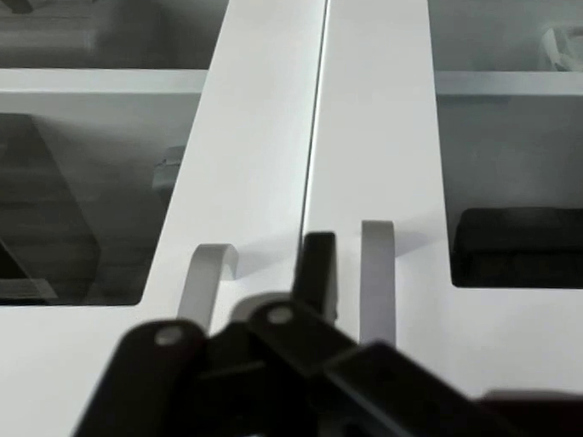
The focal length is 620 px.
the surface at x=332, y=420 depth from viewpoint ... 4 in
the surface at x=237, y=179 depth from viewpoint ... 12 in
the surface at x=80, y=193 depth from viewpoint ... 21 in
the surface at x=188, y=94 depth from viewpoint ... 18 in
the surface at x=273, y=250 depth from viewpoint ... 11 in
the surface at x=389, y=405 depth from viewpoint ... 3 in
